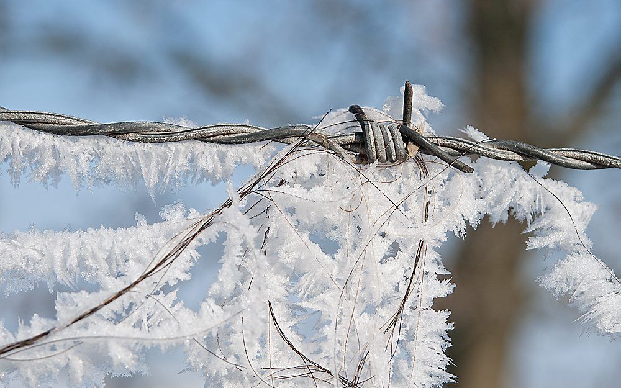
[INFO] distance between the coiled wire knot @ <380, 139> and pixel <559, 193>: 46 mm.
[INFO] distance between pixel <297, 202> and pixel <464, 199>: 36 mm.
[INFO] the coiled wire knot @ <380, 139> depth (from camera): 149 mm.
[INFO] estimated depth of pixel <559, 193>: 166 mm.
